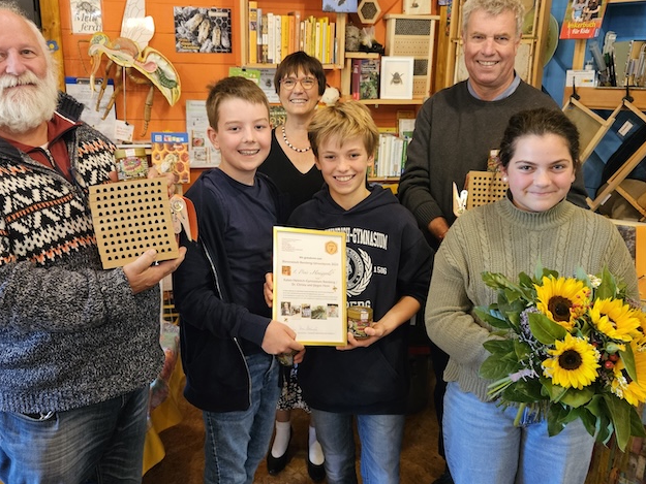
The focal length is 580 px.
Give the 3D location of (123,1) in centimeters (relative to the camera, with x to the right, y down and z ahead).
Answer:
(-117, -141, 347)

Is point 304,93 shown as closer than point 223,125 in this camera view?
No

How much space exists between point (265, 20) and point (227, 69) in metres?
0.42

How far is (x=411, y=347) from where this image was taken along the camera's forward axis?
2.87 metres

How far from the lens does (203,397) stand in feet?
5.37

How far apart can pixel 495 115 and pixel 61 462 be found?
167 cm

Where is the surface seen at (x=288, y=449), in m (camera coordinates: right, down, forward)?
(-0.16, 0.97, 2.67)

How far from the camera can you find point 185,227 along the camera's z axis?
1515mm

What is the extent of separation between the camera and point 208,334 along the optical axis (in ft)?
5.36

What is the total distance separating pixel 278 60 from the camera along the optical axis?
3535mm

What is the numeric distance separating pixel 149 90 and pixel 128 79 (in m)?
0.13

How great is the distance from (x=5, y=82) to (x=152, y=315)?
2.13 feet

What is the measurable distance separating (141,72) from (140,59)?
75mm

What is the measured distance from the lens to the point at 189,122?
3667 mm

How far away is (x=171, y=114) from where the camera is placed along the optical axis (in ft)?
12.0

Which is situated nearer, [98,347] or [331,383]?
[98,347]

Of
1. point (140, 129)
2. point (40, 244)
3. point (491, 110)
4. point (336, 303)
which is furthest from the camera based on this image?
point (140, 129)

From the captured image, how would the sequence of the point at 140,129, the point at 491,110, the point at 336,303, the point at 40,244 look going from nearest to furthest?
1. the point at 40,244
2. the point at 336,303
3. the point at 491,110
4. the point at 140,129

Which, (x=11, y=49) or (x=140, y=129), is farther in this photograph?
(x=140, y=129)

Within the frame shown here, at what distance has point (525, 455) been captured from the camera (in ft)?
4.81

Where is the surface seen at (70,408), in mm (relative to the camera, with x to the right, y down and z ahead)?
(-596, 394, 1361)

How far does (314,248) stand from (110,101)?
8.09 feet

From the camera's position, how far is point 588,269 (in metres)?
1.40
